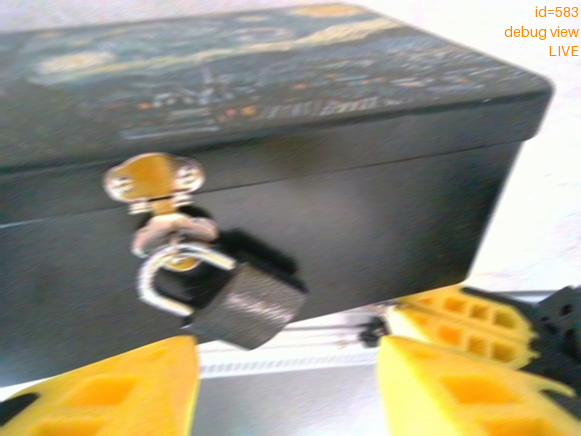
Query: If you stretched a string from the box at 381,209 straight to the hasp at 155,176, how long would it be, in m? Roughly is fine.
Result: 0.07 m.
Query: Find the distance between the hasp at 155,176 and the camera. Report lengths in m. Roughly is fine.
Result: 0.09 m.
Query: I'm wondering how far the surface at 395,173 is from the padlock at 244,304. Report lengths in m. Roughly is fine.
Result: 0.06 m.
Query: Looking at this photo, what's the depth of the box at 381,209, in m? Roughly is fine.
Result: 0.12 m.
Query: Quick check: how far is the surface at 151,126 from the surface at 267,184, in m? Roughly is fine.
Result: 0.03 m.
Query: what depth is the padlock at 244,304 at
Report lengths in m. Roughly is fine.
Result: 0.11 m.
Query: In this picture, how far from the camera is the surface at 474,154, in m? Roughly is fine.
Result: 0.11 m.
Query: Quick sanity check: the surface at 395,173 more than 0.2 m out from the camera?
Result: No.
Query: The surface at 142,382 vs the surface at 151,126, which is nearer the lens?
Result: The surface at 142,382.
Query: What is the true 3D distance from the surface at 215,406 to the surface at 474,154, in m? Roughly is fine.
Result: 0.51 m.
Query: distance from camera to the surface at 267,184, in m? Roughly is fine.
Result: 0.10 m.
